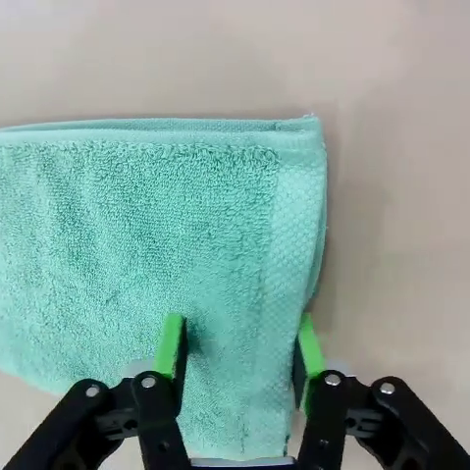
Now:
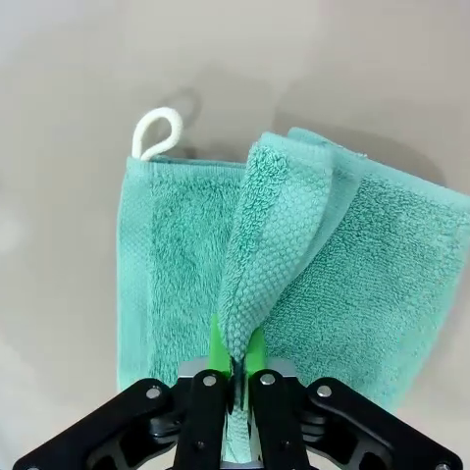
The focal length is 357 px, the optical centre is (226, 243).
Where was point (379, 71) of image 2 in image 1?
[26, 36]
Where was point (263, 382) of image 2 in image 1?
on the gripper
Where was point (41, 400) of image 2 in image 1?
out of view
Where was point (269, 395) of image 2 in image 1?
on the gripper
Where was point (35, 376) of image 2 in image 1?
out of view
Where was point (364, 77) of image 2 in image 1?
[17, 45]
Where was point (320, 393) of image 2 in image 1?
on the gripper
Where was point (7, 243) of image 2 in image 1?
out of view
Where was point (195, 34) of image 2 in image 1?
out of view
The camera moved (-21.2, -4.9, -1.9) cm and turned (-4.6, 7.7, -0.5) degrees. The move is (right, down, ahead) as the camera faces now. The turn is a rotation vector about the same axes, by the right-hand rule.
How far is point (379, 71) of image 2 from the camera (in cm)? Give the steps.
In image 1: (26, 36)
Lens distortion: too large to triangulate
Depth by eye ≈ 15.2 cm
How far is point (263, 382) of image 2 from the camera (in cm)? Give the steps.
In image 1: it moves with the camera, so can't triangulate
Depth by eye ≈ 10.4 cm
